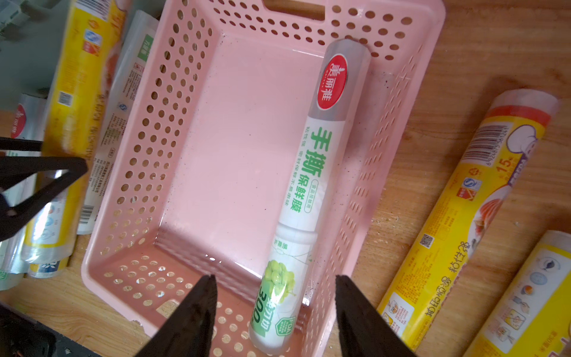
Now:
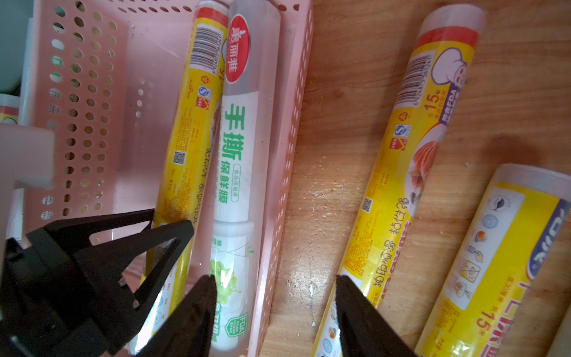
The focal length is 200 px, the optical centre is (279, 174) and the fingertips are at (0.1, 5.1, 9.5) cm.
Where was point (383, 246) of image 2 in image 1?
[440, 281]
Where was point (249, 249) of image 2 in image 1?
[309, 258]
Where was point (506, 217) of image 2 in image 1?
[555, 277]
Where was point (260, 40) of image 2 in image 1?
[355, 79]
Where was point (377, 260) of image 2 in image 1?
[432, 292]
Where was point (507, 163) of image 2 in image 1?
[558, 231]
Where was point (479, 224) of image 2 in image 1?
[526, 278]
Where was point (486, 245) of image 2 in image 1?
[533, 299]
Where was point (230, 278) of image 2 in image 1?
[289, 280]
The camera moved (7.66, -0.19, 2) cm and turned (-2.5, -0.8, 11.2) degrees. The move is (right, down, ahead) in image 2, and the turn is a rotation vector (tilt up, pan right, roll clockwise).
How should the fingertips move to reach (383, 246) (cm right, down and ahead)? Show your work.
Same point in image 1: (440, 281)
Lens distortion: small
With the camera's turn undone = (440, 281) rotated by (2.5, 0.8, -11.2) degrees = (458, 238)
Disparity in x = 458 - 383 = 75 px
Pixels from centre = 458 - 279 = 179 px
Depth = (focal length * move right - pixels from centre * move ahead) / disparity = (200 * 7.66 - 179 * 2) / 75 = (1532 - 358) / 75 = 1174 / 75 = 15.7 cm
Right of the camera: about 8.2 cm
Down from the camera: about 5.3 cm
From the fingertips = (right, down, depth) - fingertips = (8.2, 5.3, 15.7) - (0.1, 5.1, 9.5) = (8.1, 0.2, 6.2) cm
Would closing now pinch that exact spot? no
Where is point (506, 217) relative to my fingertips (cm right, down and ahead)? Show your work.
Same point in image 1: (555, 277)
Lens distortion: small
With the camera's turn undone = (555, 277) rotated by (2.5, 0.8, -11.2) degrees = (573, 213)
Disparity in x = 573 - 506 = 67 px
Pixels from centre = 573 - 279 = 294 px
Depth = (focal length * move right - pixels from centre * move ahead) / disparity = (200 * 7.66 - 294 * 2) / 67 = (1532 - 588) / 67 = 944 / 67 = 14.1 cm
Right of the camera: about 16.0 cm
Down from the camera: about 2.8 cm
From the fingertips = (right, down, depth) - fingertips = (16.0, 2.8, 14.1) - (0.1, 5.1, 9.5) = (15.9, -2.3, 4.6) cm
Would closing now pinch that exact spot? no
